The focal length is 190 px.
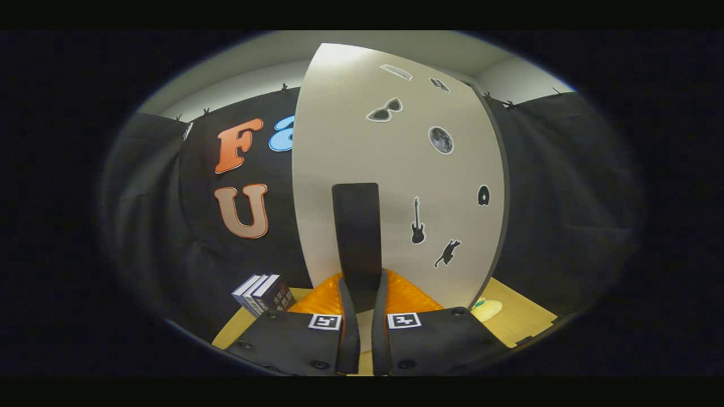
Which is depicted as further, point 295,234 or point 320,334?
point 295,234

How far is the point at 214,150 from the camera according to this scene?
66.3 centimetres

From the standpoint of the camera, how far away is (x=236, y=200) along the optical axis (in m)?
0.685

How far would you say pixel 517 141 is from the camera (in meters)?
0.808

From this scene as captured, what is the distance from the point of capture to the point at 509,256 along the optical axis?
0.872 metres

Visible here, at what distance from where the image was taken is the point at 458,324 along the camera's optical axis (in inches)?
2.49

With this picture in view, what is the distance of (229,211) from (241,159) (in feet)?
0.929

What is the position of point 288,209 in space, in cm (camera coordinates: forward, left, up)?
(70.2, 31.7, 0.6)

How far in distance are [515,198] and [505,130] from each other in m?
0.517

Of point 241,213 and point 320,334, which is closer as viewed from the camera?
point 320,334

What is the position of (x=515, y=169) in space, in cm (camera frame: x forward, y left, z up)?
(84.5, -91.1, 29.3)

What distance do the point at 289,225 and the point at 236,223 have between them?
0.272 meters

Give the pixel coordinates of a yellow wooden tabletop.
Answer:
(517, 319)

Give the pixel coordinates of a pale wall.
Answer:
(237, 87)

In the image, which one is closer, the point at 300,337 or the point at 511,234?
the point at 300,337

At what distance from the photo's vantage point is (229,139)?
66.9cm

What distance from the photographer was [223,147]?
0.667 m

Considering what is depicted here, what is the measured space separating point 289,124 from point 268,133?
4.28 inches

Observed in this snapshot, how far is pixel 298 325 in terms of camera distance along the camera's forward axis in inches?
2.63
